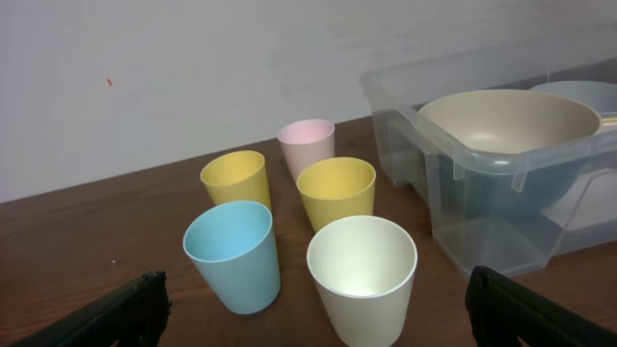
what depth is the blue cup near column 229, row 244 at
(in centimetres) Answer: 30.4
Judging by the image, how wide do you think the blue cup near column 229, row 244 is, in centimetres? Answer: 6.7
How long is the blue cup near column 229, row 244 physically, in centimetres? Answer: 10.0
